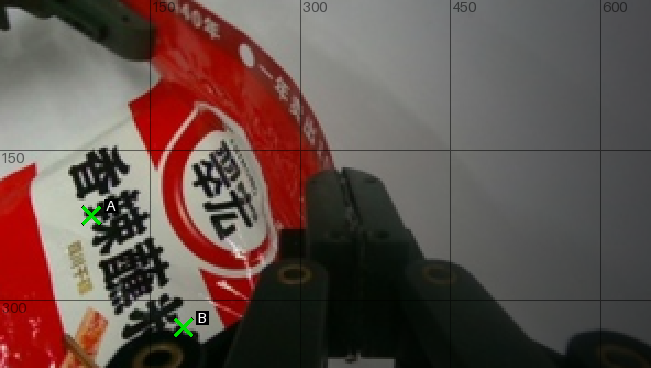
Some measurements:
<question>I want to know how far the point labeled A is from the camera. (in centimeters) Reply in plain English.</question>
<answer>19.0 centimeters or so.</answer>
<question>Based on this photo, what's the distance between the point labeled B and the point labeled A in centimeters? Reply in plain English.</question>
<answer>Just about 7.2 centimeters.</answer>
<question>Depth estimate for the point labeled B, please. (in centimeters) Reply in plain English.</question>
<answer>The point labeled B sits about 16.3 centimeters away.</answer>
